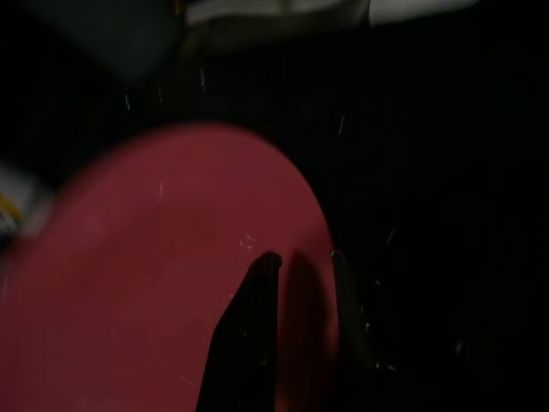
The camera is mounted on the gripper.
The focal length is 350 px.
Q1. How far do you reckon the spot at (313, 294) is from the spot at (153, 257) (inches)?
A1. Around 3.8 inches, point to point.

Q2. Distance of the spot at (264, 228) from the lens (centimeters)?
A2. That's 13.8 centimeters.

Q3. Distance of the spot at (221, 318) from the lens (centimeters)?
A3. I'd estimate 8.1 centimeters.

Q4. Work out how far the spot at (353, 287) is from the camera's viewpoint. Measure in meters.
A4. It's 0.087 meters away.

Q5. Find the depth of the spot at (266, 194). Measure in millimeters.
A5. The depth is 140 millimeters.

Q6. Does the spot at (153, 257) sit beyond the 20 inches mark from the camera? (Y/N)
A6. N

